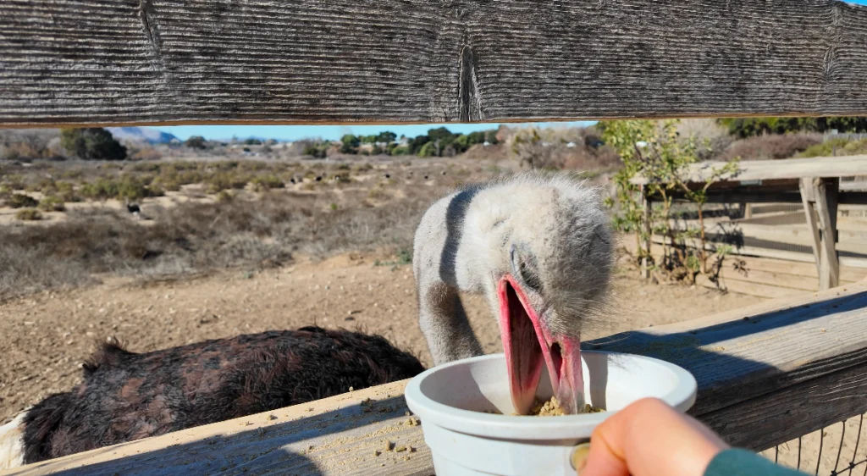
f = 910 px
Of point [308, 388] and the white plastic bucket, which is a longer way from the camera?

Point [308, 388].

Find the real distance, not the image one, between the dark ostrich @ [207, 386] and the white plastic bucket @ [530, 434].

91.2 centimeters.

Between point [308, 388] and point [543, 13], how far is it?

76.7 centimeters.

